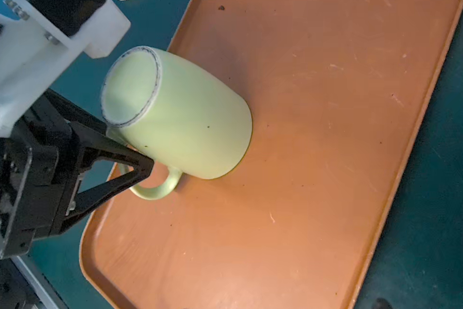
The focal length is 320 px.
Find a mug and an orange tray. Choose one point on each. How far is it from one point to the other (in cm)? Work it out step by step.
Mug: at (174, 112), depth ≈ 22.8 cm
Orange tray: at (320, 18), depth ≈ 29.3 cm
Gap across the image ≈ 14.4 cm
Depth gap = 29.3 - 22.8 = 6.5 cm
Distance = √(gap across the image² + depth gap²) = √(14.4² + 6.5²) = 15.8 cm
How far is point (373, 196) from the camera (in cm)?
23.1
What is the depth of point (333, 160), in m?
0.252
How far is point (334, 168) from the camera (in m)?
0.249
